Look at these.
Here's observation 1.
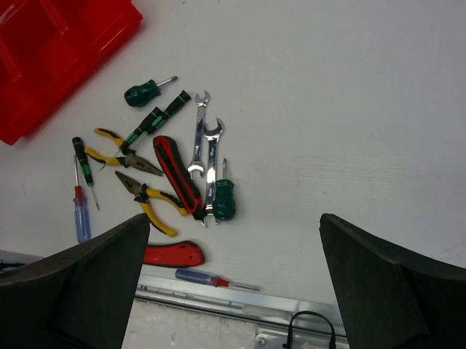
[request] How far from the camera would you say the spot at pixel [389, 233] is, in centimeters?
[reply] 36.6 cm or so.
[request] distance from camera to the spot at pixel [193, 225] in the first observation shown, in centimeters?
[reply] It's 44.5 cm away.
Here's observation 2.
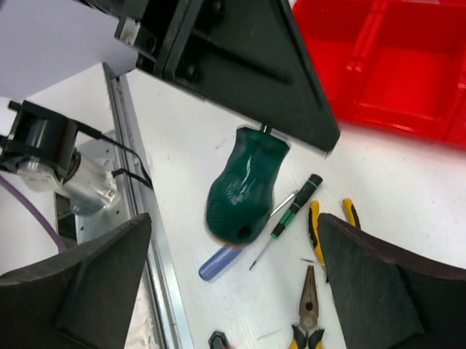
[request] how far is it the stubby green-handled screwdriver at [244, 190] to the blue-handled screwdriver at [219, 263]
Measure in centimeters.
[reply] The distance is about 24.0 cm.
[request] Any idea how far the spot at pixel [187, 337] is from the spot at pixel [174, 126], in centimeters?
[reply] About 31.4 cm, straight-line.
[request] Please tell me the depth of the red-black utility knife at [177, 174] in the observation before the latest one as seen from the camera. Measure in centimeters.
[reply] 44.6 cm.
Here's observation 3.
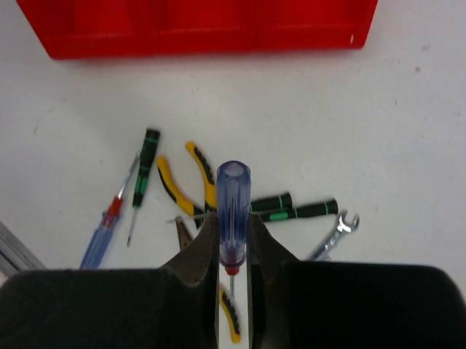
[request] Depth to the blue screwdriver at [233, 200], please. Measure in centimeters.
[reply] It's 12.6 cm away.
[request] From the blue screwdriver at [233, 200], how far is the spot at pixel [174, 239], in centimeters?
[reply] They're about 24.2 cm apart.
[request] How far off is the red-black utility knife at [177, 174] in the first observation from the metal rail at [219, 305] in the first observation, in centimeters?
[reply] About 20.5 cm apart.
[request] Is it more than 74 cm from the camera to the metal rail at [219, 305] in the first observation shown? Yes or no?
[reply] no
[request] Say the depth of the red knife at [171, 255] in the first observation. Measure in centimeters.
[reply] 42.7 cm or so.
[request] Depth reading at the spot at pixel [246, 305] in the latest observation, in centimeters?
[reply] I'd estimate 34.1 cm.
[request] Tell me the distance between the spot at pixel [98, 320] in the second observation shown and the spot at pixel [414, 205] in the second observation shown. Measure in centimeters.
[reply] Around 35.5 cm.
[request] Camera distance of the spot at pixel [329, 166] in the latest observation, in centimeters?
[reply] It's about 34.0 cm away.
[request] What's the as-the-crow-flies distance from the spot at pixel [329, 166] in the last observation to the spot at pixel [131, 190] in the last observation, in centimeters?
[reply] About 24.1 cm apart.
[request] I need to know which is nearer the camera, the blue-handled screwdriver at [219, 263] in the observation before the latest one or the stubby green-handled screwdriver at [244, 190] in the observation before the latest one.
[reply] Looks like the stubby green-handled screwdriver.
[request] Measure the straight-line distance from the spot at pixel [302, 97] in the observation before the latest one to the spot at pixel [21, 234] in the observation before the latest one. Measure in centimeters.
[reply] roughly 50.9 cm
